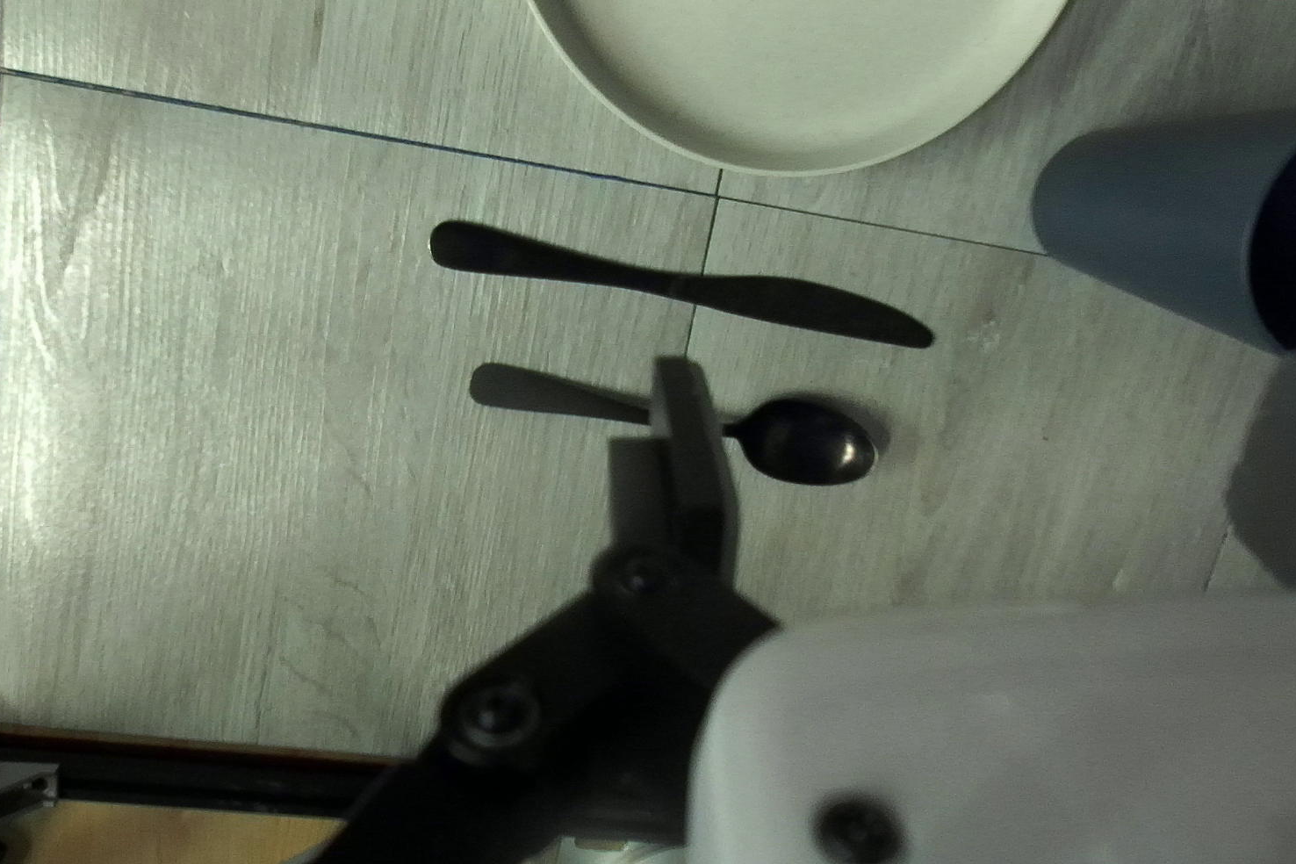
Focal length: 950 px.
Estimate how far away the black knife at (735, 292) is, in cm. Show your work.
Physical size ≈ 23.4 cm
Edges: (430, 240), (925, 325)
Size in the image = √((925 − 430)² + (325 − 240)²) = 502 px
Distance from the camera = focal length × physical size ÷ size in the image = 950 × 23.4 ÷ 502 = 44.3 cm
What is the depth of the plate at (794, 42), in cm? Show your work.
Physical size ≈ 20.4 cm
Edges: (555, 45), (1036, 45)
Size in the image = 1036 − 555 = 481 px
Distance from the camera = focal length × physical size ÷ size in the image = 950 × 20.4 ÷ 481 = 40.3 cm
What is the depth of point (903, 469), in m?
0.470
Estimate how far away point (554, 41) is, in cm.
37.7
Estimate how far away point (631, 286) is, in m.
0.432
